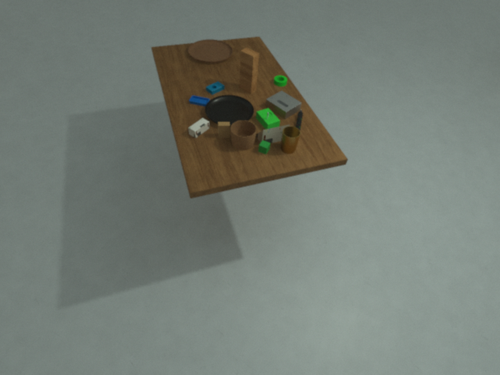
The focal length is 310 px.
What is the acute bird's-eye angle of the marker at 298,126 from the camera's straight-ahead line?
approximately 8°
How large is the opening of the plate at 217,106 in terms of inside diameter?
approximately 7.2 inches
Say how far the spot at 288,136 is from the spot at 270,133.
approximately 2.6 inches
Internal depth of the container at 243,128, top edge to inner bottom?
approximately 2.3 inches
